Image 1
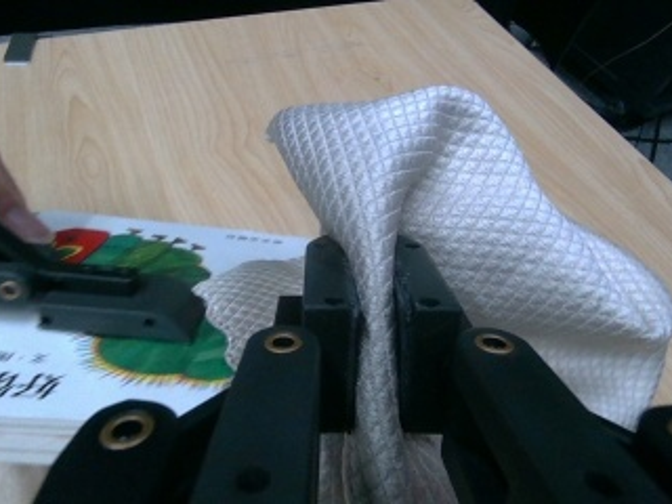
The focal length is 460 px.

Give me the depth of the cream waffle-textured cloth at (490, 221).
About 0.112m
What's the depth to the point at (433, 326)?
About 0.077m
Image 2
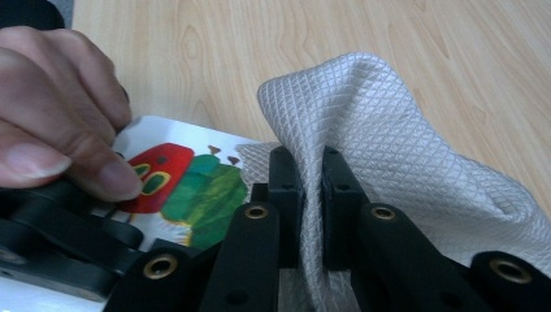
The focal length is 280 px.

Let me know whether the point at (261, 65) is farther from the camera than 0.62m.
No
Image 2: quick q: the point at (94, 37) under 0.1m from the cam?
No
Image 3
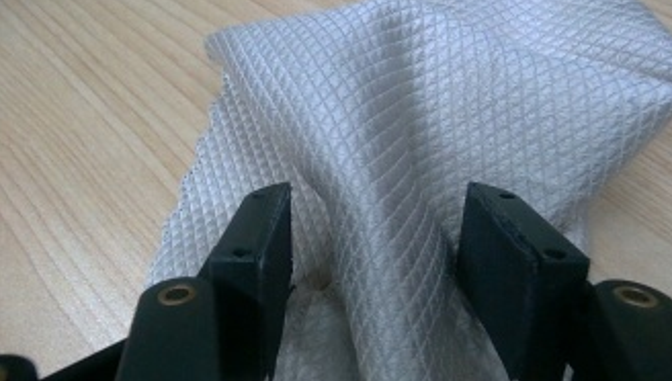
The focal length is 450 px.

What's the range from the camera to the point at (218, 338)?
About 0.060m
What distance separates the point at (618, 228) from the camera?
About 0.111m
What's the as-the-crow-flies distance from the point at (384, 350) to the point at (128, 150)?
About 0.101m
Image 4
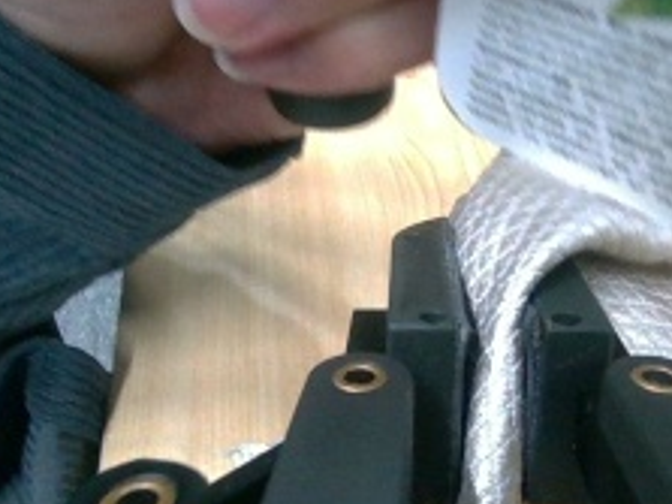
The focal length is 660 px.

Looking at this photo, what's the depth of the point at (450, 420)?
About 0.078m
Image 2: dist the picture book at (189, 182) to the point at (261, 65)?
About 0.204m
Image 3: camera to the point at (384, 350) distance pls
About 0.078m
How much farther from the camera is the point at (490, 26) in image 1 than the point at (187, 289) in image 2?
0.491m
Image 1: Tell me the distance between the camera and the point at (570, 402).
About 0.059m
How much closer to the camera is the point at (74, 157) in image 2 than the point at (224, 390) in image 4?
0.121m
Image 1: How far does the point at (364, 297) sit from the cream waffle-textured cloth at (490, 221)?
About 0.043m
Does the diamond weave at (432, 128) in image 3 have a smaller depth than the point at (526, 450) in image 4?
No
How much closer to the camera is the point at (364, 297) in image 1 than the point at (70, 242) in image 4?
0.053m
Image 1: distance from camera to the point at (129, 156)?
About 0.352m
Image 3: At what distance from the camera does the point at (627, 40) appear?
About 0.104m
